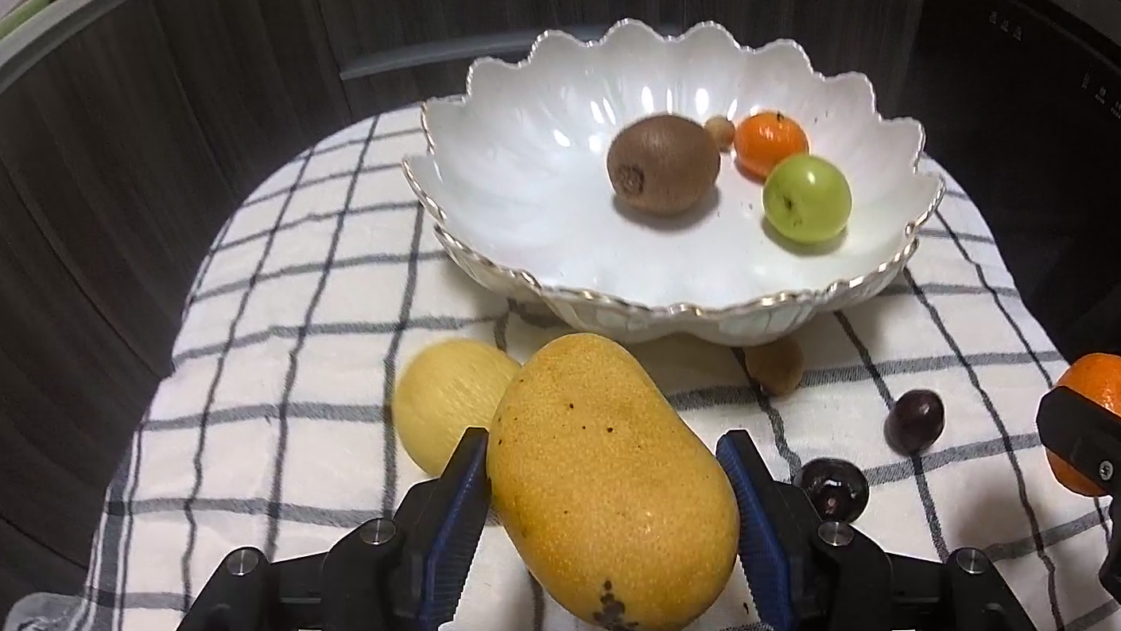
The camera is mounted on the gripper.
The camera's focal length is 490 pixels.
Suppose a cable pulls the mango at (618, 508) and the kiwi toward the lens at the same speed. Does the kiwi arrive first?
=> no
Which has fewer pixel columns between it and the image's left edge: the mango or the green round fruit at (808, 203)?
=> the mango
Which side of the mango, right or left in the image, would need padding to protect it from a sideways knock against the green round fruit at (808, 203)?
=> right
In a depth map coloured red for near and blue for far, would the green round fruit at (808, 203) be redder than the mango?
=> no
